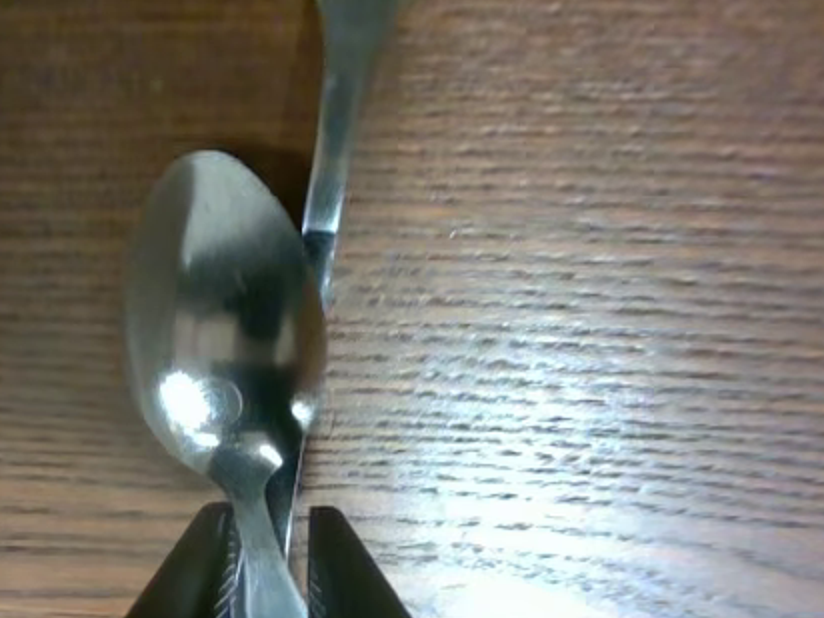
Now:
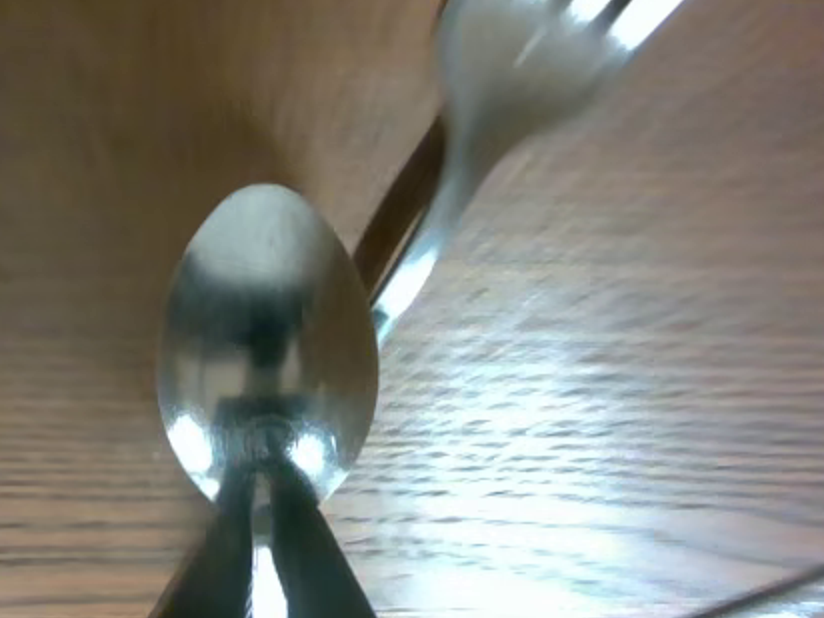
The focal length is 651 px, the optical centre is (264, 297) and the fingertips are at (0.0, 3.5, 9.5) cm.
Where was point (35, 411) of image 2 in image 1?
[65, 386]
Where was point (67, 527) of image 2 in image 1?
[97, 515]
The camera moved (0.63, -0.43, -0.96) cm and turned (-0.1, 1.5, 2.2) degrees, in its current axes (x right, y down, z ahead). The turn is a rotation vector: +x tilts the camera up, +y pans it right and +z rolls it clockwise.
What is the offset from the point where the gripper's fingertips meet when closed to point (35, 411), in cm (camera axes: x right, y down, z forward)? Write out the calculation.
In image 1: (65, 386)
Lens distortion: small
With the camera's turn undone = (65, 386) rotated by (0.1, -1.5, -2.2) degrees = (50, 394)
Parallax in y = 394 − 411 = -17 px
Pixels from centre = 394 − 297 = 97 px
Depth = (focal length × move down − pixels from centre × move ahead) ÷ parallax = (651 × (-0.43) − 97 × (-0.96)) ÷ (-17) = (-279.93 − (-93.12)) ÷ (-17) = -186.81 ÷ (-17) = 11.0 cm
Right of the camera = (x − centre x) × depth ÷ focal length = (35 − 264) × 11.0 ÷ 651 = -3.9 cm
Down from the camera = (y − centre y) × depth ÷ focal length = (411 − 297) × 11.0 ÷ 651 = 1.9 cm
Offset = (right, down, depth) − fingertips = (-3.9, 1.9, 11.0) − (0.0, 3.5, 9.5) = (-3.9, -1.6, 1.5) cm
Would closing now pinch that exact spot? no
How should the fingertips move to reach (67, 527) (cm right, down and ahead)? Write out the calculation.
In image 1: (97, 515)
Lens distortion: small, but the parallax is too slight for a reliable depth
Estimated depth ≈ 11.7 cm
Right of the camera = (x − centre x) × depth ÷ focal length = (67 − 264) × 11.7 ÷ 651 = -3.5 cm
Down from the camera = (y − centre y) × depth ÷ focal length = (527 − 297) × 11.7 ÷ 651 = 4.1 cm
Offset = (right, down, depth) − fingertips = (-3.5, 4.1, 11.7) − (0.0, 3.5, 9.5) = (-3.5, 0.6, 2.2) cm
Would closing now pinch that exact spot? no
